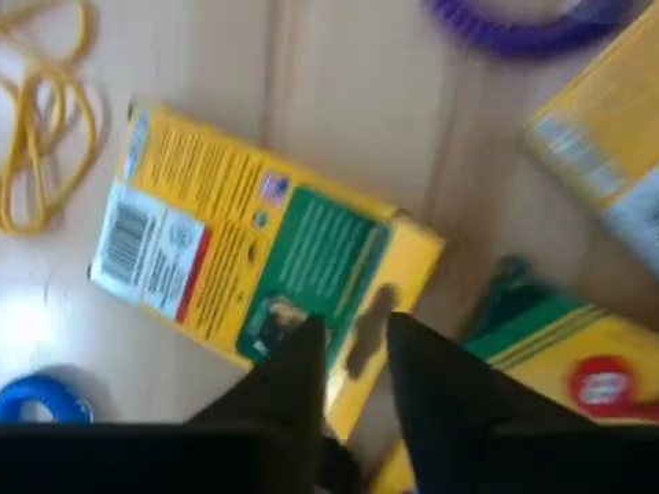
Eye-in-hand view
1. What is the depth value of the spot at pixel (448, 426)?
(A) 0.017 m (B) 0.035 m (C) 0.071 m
C
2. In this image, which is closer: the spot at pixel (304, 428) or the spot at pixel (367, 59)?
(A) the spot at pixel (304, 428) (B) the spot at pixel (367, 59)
A
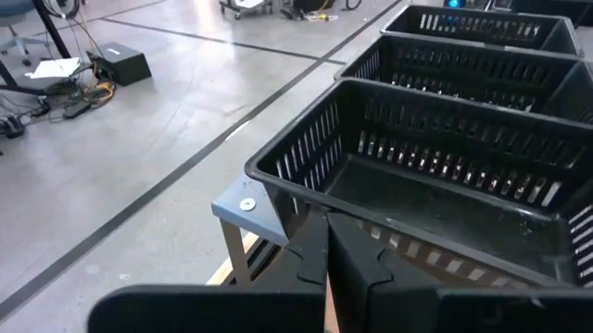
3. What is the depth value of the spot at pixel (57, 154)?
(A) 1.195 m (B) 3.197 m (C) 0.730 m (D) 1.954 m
D
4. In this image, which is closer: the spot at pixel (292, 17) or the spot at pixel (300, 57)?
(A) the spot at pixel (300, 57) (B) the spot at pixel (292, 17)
A
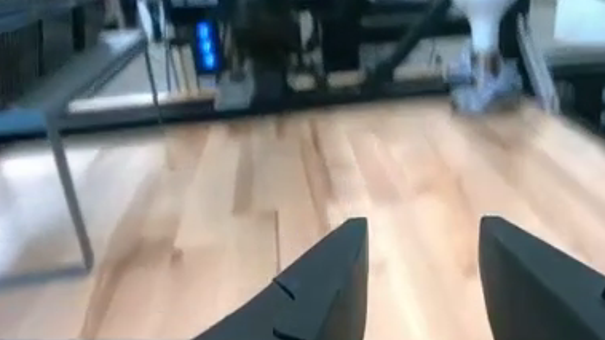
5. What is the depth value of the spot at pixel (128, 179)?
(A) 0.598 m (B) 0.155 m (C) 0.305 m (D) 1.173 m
A
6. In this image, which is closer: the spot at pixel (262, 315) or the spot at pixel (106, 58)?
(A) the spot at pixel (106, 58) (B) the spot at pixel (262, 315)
B
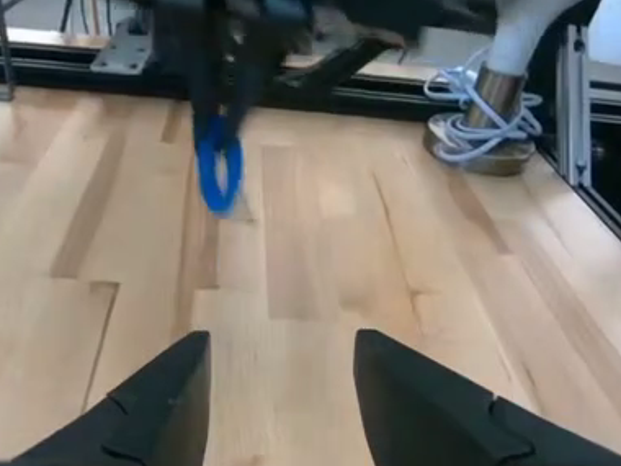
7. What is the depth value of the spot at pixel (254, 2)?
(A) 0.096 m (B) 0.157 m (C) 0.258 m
C
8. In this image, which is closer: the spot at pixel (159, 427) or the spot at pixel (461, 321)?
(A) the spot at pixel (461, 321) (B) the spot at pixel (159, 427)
B
